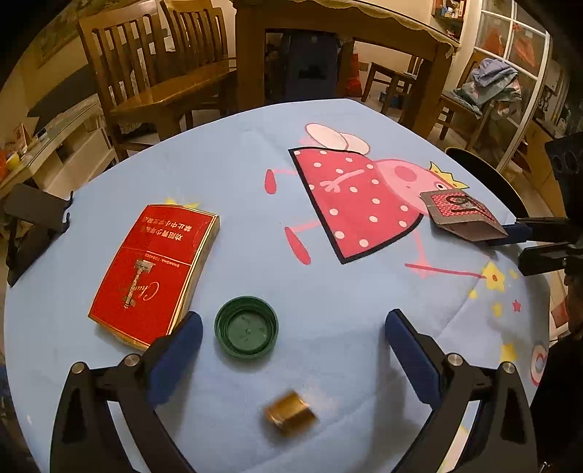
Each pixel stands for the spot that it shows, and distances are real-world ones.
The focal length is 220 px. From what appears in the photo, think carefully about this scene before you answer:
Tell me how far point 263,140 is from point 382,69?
1.90 meters

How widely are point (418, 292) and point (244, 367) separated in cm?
11.5

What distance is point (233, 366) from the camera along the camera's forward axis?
10.3 centimetres

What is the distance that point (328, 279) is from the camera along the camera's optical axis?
0.13m

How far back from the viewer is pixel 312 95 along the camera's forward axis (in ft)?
3.83

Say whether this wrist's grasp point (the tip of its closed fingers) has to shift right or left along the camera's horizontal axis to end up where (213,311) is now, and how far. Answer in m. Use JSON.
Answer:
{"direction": "left", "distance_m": 0.046}

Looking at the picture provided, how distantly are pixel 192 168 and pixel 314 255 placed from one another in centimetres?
14.8

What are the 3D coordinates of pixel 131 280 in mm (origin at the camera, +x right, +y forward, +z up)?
(-94, 105, -17)

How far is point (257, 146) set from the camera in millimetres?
210

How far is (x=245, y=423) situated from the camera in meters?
0.09

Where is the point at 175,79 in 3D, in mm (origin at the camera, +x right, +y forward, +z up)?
(-507, 650, 744)

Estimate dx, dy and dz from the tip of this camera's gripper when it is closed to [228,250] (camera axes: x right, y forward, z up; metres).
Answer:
(-0.042, 0.012, 0.035)

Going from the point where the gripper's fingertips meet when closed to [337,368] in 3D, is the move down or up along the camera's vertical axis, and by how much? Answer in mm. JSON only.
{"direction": "down", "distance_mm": 27}

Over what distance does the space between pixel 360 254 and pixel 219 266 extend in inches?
3.61

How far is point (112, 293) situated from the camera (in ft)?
0.33

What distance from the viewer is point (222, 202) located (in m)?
0.17

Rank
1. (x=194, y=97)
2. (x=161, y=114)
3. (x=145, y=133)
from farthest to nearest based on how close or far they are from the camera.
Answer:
(x=145, y=133) > (x=194, y=97) > (x=161, y=114)

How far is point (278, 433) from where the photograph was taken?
8.4cm

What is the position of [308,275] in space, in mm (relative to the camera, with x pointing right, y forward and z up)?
(9, 135, -15)

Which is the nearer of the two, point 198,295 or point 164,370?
point 164,370

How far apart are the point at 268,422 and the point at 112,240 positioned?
0.18m

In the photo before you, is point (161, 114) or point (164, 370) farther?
point (161, 114)

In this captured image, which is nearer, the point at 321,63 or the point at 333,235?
the point at 333,235

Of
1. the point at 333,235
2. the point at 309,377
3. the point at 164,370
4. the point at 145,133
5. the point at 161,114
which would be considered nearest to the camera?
the point at 164,370

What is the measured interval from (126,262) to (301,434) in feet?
0.46

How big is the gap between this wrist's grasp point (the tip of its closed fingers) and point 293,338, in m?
0.02

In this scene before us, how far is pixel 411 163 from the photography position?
228 mm
